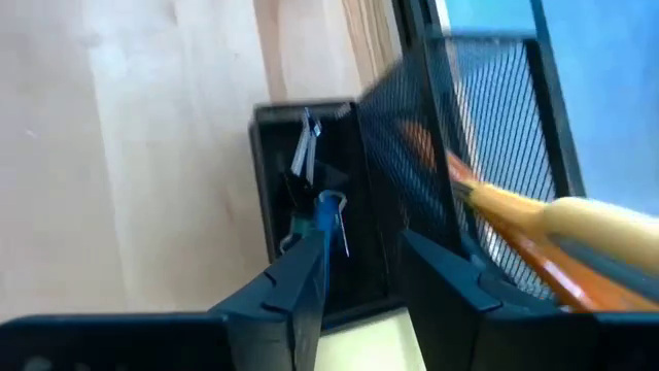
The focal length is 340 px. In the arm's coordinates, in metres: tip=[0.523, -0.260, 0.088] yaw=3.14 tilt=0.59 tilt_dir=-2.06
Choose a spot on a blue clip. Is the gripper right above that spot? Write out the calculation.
Blue clip: pixel (330, 204)
Spot straight below the gripper: (308, 240)
Offset right in the picture ≈ 0.006 m
Offset up in the picture ≈ 0.019 m
Picture right, in the arm's axes = (cos(yaw), sin(yaw)) = (cos(3.14), sin(3.14)) = (-1.000, 0.002)
Picture up, in the arm's axes = (-sin(yaw), cos(yaw)) = (-0.002, -1.000)
Move = offset right * picture right + offset up * picture up = 0.006 * (-1.000, 0.002) + 0.019 * (-0.002, -1.000) = (-0.006, -0.019) m
New position = tip + move = (0.523, -0.260) + (-0.006, -0.019) = (0.517, -0.279) m
Distance to move = sqrt((-0.006)^2 + (-0.019)^2) = 0.01992 m
Lined up (within 0.02 m)? 0.01992 < 0.02, so yes
